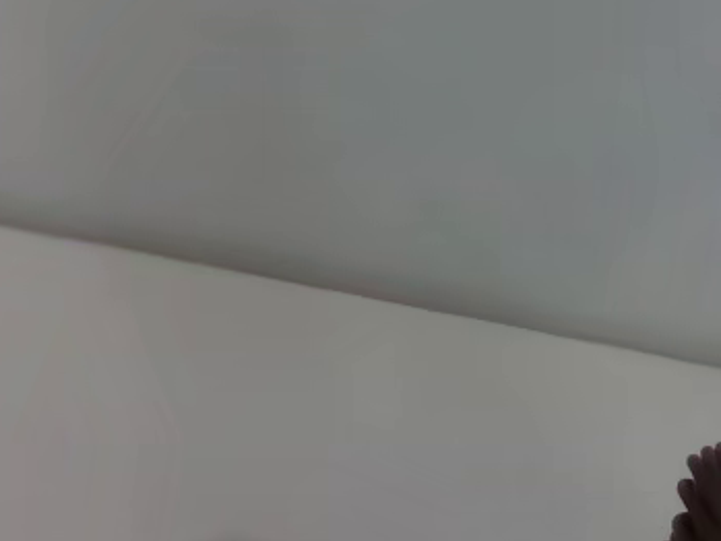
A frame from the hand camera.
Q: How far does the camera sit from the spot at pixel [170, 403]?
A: around 44.4 cm
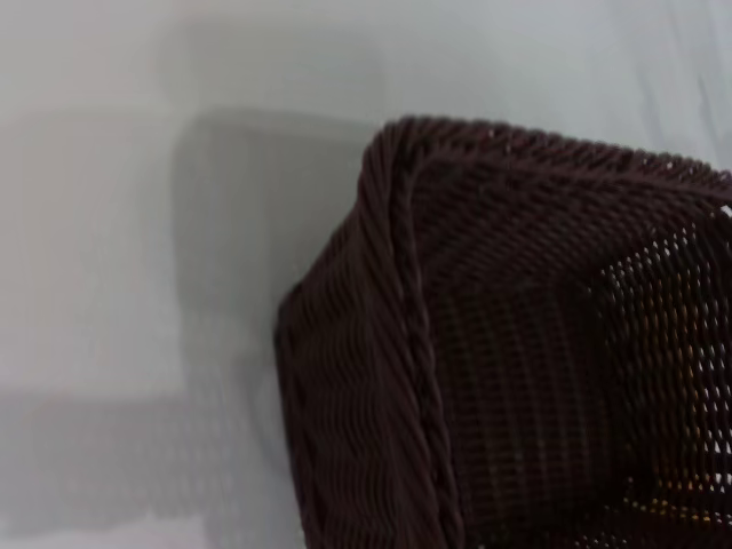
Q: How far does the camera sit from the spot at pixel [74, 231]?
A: around 26.0 cm
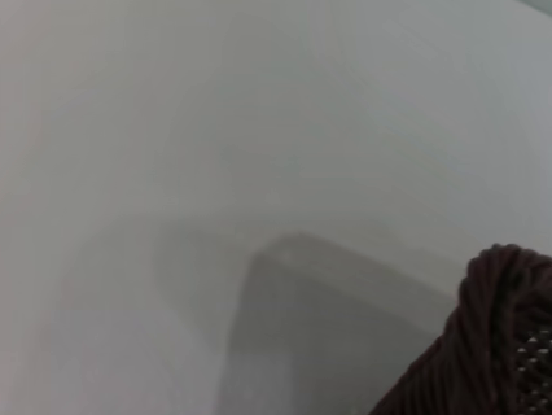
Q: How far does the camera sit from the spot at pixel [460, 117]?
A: around 44.4 cm
